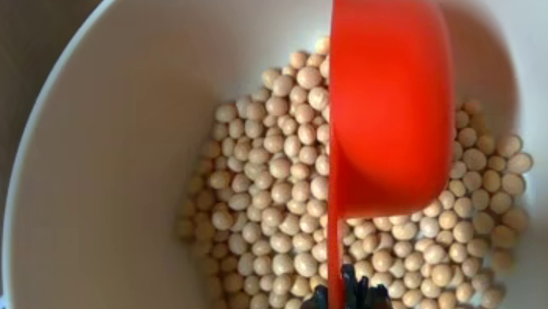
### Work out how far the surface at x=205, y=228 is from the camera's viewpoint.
17.4 centimetres

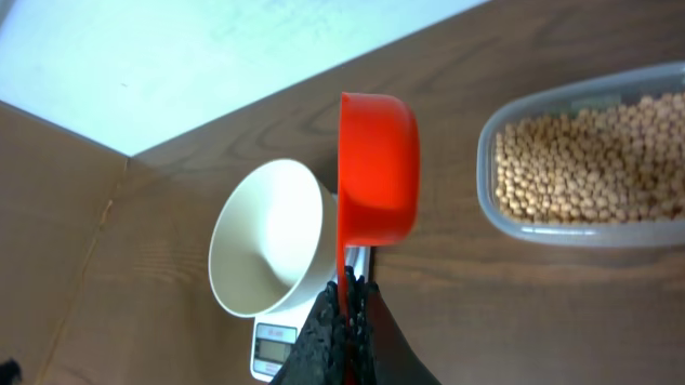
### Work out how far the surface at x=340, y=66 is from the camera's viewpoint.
56.1 centimetres

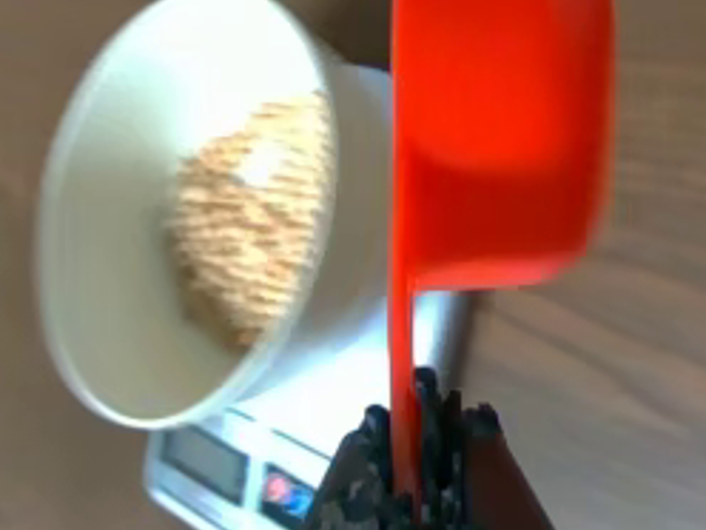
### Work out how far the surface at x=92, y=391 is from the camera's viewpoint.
36.6 centimetres

